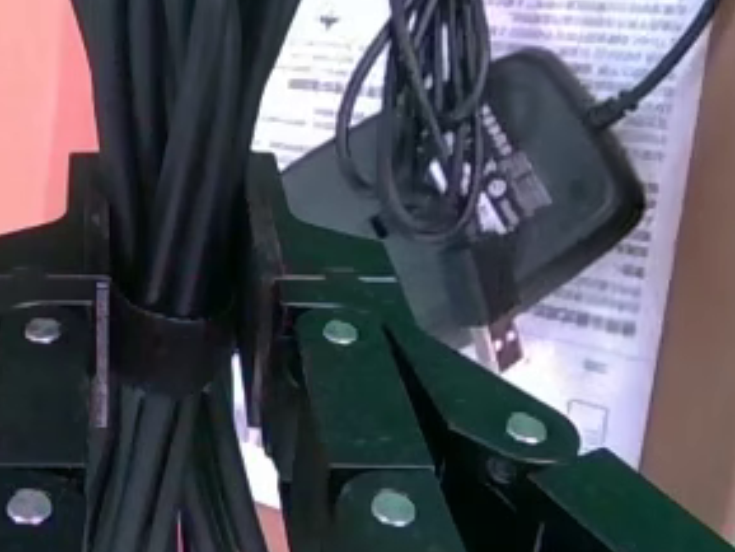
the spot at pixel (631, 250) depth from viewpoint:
274 mm
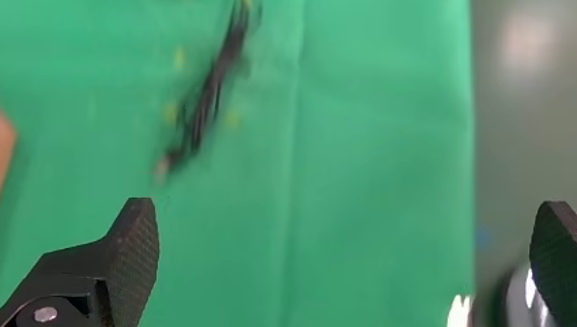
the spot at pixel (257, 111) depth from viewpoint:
550 mm
